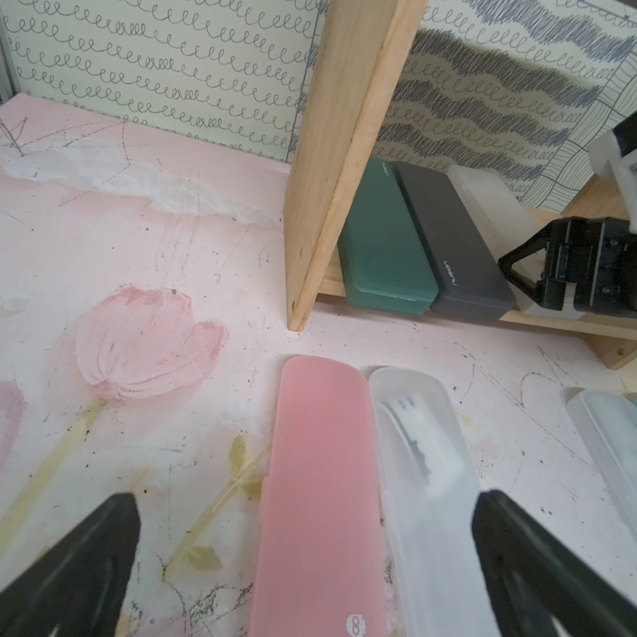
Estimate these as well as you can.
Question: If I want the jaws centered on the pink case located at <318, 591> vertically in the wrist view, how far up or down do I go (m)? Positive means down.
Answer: +0.132

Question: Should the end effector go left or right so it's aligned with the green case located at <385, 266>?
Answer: right

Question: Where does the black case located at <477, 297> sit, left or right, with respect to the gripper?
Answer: right

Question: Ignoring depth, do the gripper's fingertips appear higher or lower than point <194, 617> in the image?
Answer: higher

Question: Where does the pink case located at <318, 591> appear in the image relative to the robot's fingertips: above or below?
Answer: below

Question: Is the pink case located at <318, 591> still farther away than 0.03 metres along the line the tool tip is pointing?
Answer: yes

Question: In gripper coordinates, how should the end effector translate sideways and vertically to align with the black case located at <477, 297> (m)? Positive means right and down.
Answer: +0.137, +0.033

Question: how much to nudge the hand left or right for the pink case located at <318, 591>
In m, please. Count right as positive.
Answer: +0.007

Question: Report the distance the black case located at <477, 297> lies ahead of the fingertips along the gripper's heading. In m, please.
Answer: 0.197

